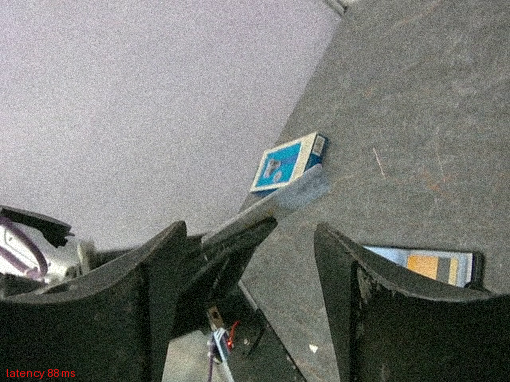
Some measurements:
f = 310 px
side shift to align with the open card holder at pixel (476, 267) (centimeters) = 21.5 to the right
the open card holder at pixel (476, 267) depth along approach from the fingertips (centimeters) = 4.7
